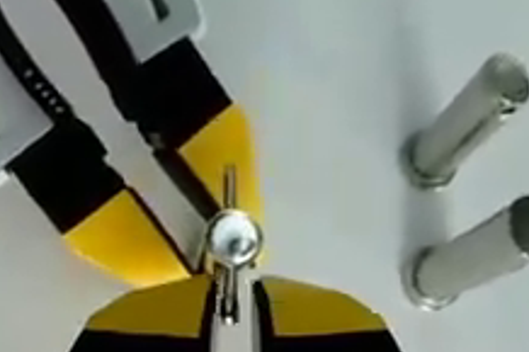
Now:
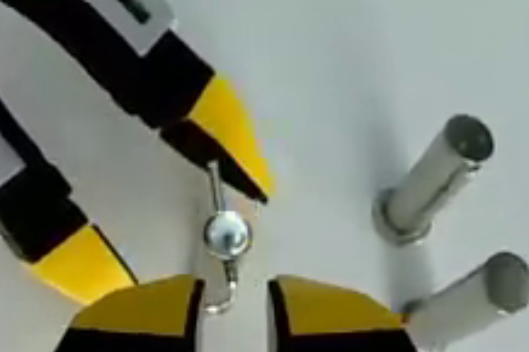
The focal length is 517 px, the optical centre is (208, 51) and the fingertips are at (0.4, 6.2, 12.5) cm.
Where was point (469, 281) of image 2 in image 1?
[490, 225]
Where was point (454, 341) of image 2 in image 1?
[468, 289]
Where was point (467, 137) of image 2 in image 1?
[505, 77]
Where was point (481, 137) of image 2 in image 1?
[519, 79]
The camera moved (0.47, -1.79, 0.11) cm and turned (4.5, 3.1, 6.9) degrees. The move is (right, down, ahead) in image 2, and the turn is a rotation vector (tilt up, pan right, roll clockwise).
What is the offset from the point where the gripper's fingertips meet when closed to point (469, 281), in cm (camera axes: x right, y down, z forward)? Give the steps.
In image 1: (490, 225)
Lens distortion: too large to triangulate
Estimated depth ≈ 12.6 cm
Right of the camera ≈ 7.6 cm
Down from the camera ≈ 6.7 cm
Offset = (right, down, depth) − fingertips = (7.6, 6.7, 12.6) − (0.4, 6.2, 12.5) = (7.2, 0.5, 0.1) cm
Between the fingers? no
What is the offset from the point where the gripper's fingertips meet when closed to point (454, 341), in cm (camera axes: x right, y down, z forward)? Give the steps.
In image 1: (468, 289)
Lens distortion: too large to triangulate
Estimated depth ≈ 13.9 cm
Right of the camera ≈ 8.3 cm
Down from the camera ≈ 9.7 cm
Offset = (right, down, depth) − fingertips = (8.3, 9.7, 13.9) − (0.4, 6.2, 12.5) = (7.9, 3.5, 1.4) cm
Between the fingers? no
